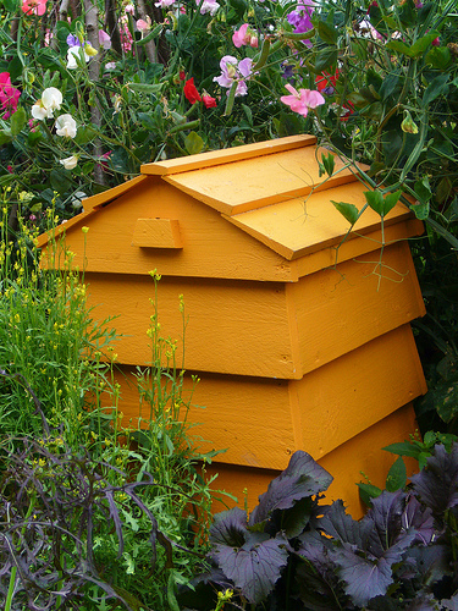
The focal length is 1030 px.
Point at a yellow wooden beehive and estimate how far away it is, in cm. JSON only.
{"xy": [266, 304], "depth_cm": 175.5}
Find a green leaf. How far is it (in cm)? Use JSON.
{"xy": [413, 48], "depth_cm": 173.3}
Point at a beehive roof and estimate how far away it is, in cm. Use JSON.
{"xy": [263, 194], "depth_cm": 183.2}
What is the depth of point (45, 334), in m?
1.781
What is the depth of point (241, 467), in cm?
183.1
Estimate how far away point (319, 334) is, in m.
1.796
